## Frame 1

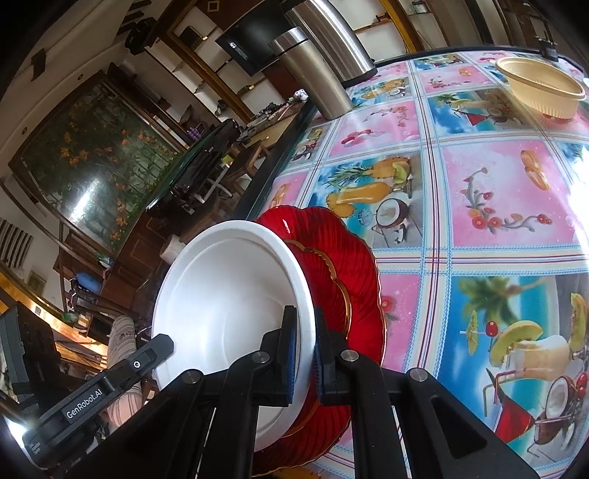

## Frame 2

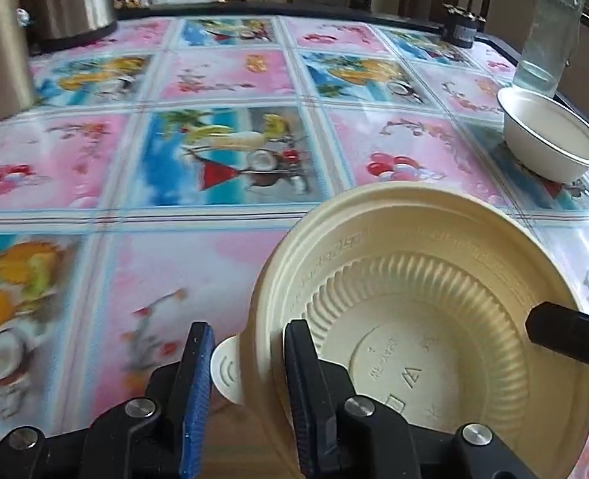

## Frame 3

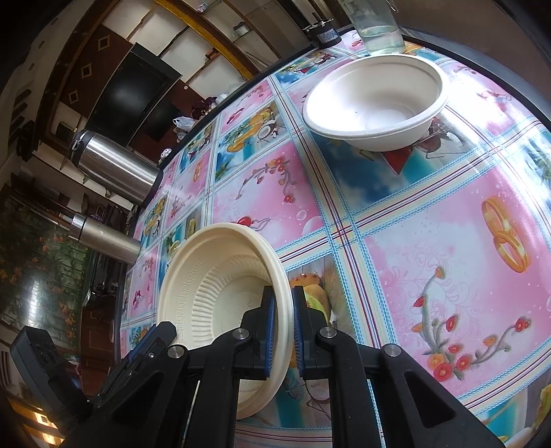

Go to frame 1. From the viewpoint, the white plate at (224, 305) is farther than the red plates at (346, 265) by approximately 4.6 cm.
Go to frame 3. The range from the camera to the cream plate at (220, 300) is 18.0 cm.
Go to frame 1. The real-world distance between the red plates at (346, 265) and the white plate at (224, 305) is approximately 10.7 cm.
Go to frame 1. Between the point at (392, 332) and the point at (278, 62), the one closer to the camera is the point at (392, 332).
